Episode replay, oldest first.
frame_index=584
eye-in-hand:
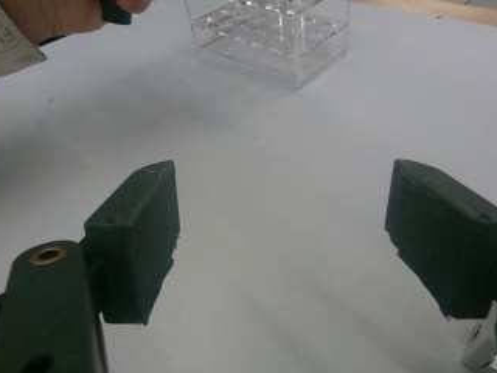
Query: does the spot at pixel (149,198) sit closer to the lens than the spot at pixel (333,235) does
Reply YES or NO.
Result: YES
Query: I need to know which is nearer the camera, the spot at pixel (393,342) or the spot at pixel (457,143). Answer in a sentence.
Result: The spot at pixel (393,342) is closer.
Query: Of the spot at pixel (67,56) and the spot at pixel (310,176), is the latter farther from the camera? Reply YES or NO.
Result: NO
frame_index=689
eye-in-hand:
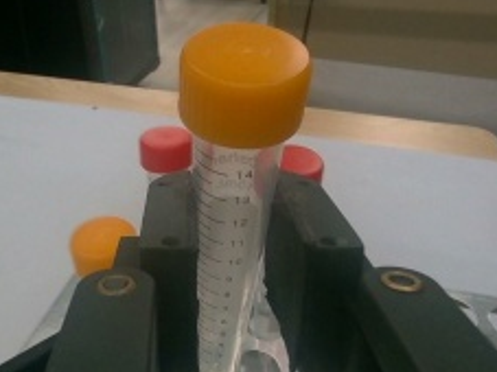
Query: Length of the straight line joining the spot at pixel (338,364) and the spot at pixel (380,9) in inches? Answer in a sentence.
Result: It comes to 59.3in.
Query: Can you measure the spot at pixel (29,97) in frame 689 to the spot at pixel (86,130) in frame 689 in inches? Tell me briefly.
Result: Roughly 6.2in in a straight line.
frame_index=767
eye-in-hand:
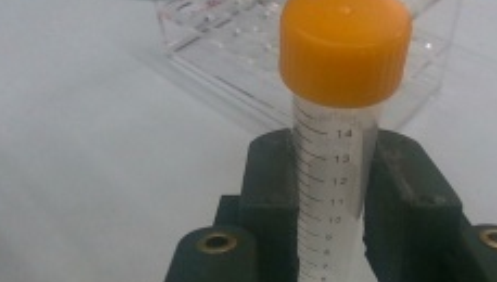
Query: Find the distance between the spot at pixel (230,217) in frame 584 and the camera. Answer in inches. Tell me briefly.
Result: Approximately 8.9in.
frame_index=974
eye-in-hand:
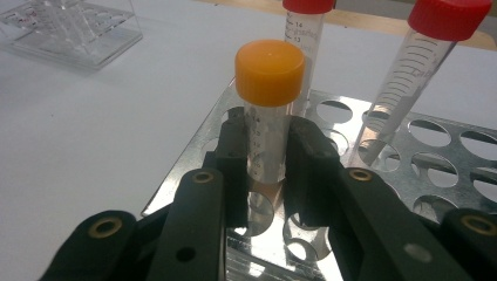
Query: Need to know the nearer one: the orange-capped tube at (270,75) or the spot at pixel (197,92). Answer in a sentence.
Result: The orange-capped tube at (270,75) is closest.
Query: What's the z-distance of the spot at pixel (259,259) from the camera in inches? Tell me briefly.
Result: Approximately 3.6in.
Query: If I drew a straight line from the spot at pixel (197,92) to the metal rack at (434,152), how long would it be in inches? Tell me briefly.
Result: Just about 8.3in.
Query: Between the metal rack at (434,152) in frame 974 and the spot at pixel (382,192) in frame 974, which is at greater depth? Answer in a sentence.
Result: The metal rack at (434,152) in frame 974 is more distant.
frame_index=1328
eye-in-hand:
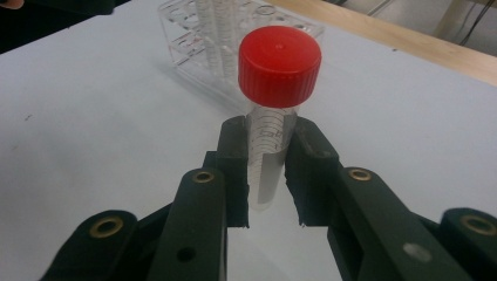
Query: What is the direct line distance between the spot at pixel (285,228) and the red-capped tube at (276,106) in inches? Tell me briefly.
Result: Approximately 6.1in.
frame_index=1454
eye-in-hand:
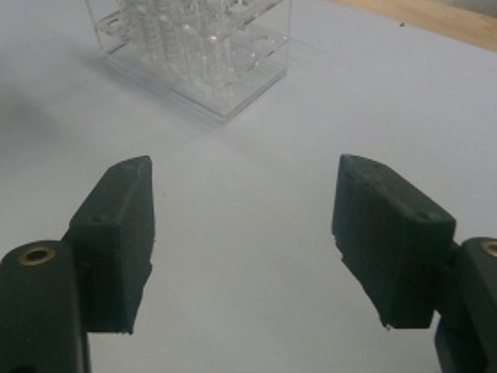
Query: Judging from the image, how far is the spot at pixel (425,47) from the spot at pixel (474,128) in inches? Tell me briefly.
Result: Roughly 4.1in in a straight line.
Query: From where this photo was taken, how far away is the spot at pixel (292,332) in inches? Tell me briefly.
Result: Somewhere near 7.7in.
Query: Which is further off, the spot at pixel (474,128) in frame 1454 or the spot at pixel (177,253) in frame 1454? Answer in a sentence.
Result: The spot at pixel (474,128) in frame 1454 sits farther back.
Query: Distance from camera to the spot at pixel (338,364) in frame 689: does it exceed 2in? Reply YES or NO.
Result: YES
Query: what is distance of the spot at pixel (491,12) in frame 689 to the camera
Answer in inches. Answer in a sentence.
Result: The spot at pixel (491,12) in frame 689 sits about 54.6in away.
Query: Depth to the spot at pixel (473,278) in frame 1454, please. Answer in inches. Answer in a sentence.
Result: The spot at pixel (473,278) in frame 1454 sits about 2.7in away.
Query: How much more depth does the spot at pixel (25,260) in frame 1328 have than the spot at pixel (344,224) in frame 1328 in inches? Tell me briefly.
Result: Around 4.5in, I think.
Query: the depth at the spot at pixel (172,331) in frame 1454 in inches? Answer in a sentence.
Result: The camera is 7.7in from the spot at pixel (172,331) in frame 1454.
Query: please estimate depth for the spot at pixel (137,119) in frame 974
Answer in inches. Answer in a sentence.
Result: It's 9.5in away.
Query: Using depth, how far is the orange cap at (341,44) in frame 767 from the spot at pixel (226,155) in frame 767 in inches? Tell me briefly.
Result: roughly 7.3in
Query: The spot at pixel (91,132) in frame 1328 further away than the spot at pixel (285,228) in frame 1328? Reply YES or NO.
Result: YES
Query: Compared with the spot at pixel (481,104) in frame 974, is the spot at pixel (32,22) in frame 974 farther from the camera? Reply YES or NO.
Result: YES
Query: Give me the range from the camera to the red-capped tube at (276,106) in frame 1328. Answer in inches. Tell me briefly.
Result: Looks like 2.5in.
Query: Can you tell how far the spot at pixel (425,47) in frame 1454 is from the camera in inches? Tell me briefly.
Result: About 13.9in.
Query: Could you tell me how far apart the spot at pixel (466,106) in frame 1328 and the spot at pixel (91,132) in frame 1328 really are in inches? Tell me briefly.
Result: Roughly 15.4in in a straight line.
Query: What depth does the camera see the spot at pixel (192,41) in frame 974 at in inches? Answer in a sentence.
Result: I'd estimate 13.1in.
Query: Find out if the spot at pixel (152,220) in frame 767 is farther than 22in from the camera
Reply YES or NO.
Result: NO
